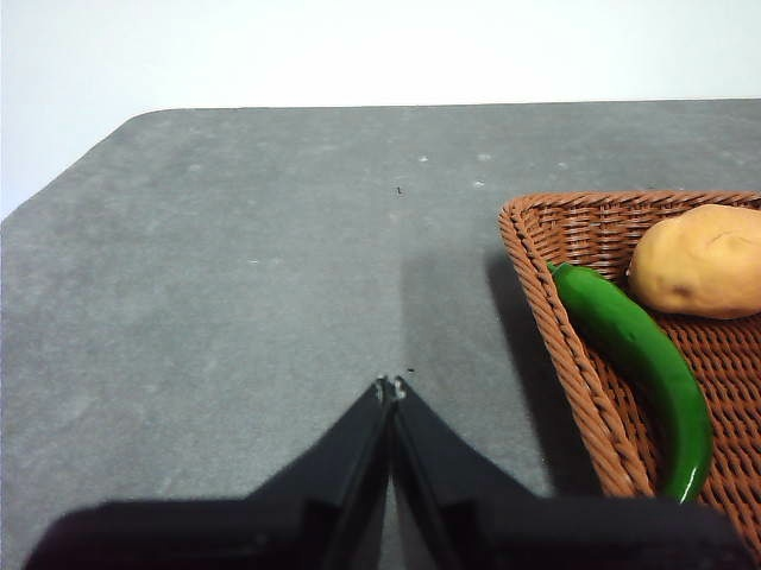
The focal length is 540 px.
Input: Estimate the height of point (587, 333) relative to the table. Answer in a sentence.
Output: Its height is 19 millimeters.
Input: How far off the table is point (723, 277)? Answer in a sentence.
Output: Its height is 50 millimeters.
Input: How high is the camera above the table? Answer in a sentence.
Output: The camera is at 211 millimeters.
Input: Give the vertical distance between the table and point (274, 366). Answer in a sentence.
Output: It's 0 millimeters up.
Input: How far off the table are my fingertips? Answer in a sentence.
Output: I'd estimate 114 millimeters.
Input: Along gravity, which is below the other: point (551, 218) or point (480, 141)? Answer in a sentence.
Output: It's point (480, 141).
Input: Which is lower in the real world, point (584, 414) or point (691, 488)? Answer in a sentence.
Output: Point (691, 488) is lower.
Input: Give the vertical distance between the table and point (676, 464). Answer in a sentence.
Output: Its height is 23 millimeters.
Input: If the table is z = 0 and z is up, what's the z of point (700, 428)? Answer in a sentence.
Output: It's 30 millimeters up.
